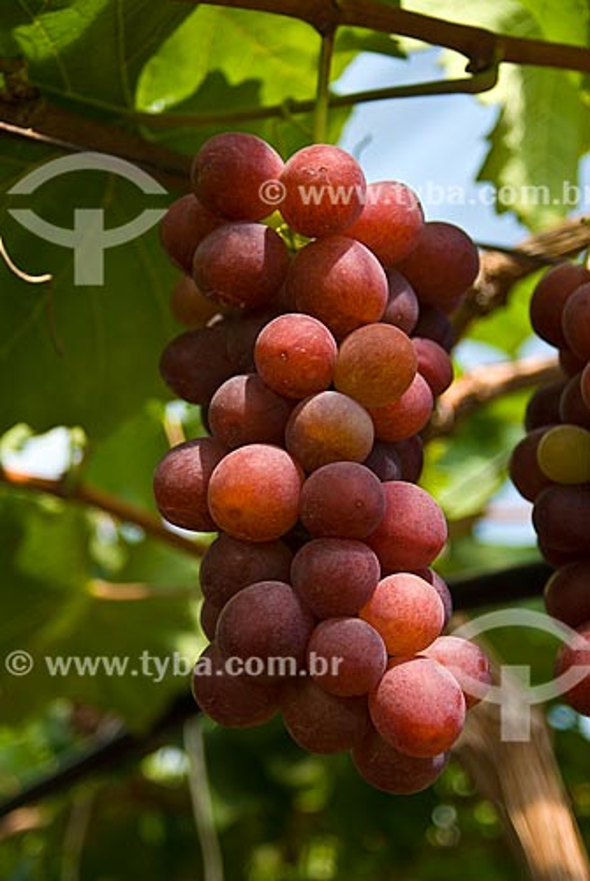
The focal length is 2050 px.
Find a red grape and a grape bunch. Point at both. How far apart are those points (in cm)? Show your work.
Red grape: at (339, 284), depth: about 53.5 cm
Grape bunch: at (317, 451), depth: about 51.9 cm
Gap across the image: about 4.4 cm
Depth gap = 53.5 - 51.9 = 1.6 cm
Distance = sqrt(gap across the image^2 + depth gap^2) = sqrt(4.4^2 + 1.6^2) = 4.7 cm
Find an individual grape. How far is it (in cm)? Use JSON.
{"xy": [418, 707], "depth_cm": 49.3}
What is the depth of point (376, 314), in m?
0.541
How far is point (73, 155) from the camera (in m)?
0.660
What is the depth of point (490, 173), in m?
0.779
